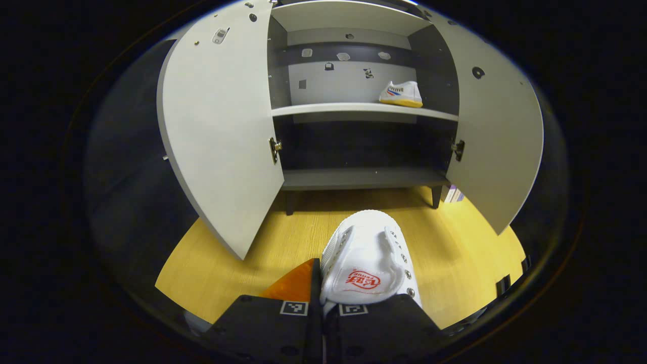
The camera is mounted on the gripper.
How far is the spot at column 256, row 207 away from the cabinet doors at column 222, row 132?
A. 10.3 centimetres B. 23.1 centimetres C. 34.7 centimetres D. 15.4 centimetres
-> D
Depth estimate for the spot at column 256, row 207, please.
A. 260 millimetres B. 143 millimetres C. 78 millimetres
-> A
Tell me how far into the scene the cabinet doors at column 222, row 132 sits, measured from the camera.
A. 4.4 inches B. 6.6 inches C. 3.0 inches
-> B
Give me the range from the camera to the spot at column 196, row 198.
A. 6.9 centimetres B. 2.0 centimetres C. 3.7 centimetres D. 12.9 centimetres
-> D
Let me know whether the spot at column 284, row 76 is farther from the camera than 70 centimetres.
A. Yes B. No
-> B
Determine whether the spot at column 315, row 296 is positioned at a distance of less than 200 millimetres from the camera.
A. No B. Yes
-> B
